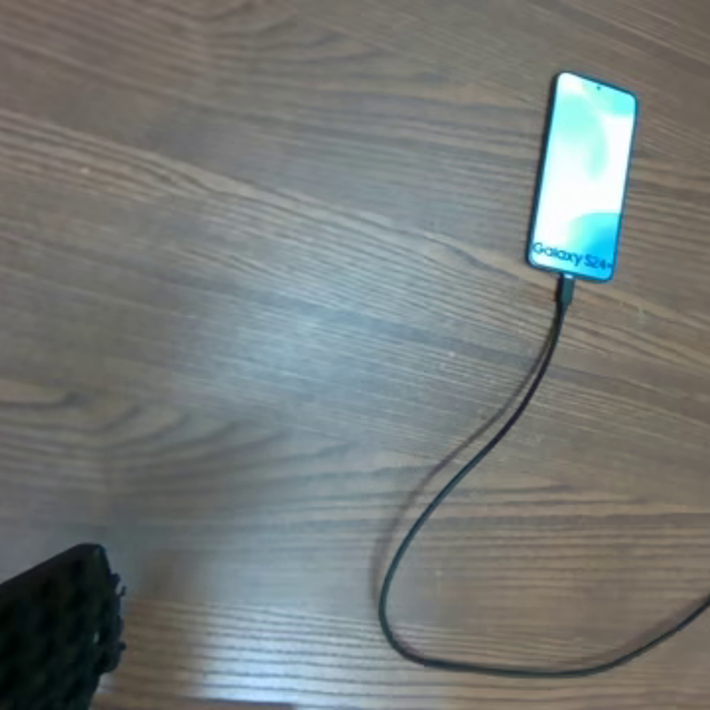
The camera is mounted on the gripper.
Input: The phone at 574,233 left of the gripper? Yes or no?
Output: No
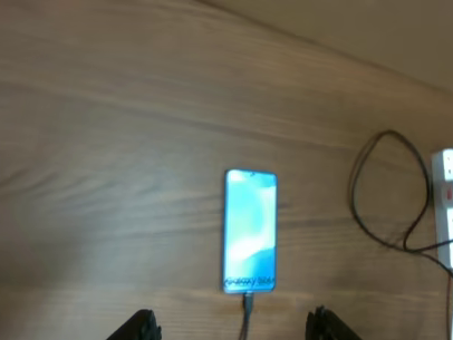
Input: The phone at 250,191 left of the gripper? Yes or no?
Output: No
